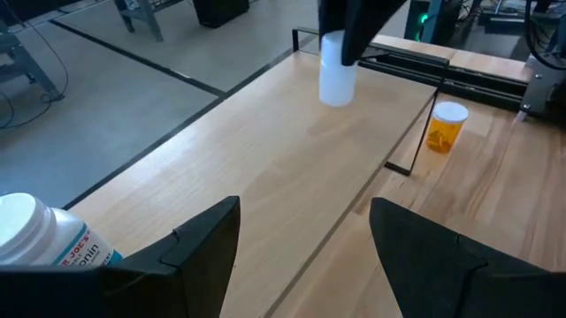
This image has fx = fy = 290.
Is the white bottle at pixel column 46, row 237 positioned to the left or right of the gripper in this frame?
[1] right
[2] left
2
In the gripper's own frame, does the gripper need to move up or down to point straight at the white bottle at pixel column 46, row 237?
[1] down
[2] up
1
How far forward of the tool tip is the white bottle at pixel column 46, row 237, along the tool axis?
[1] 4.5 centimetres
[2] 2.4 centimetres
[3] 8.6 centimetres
2
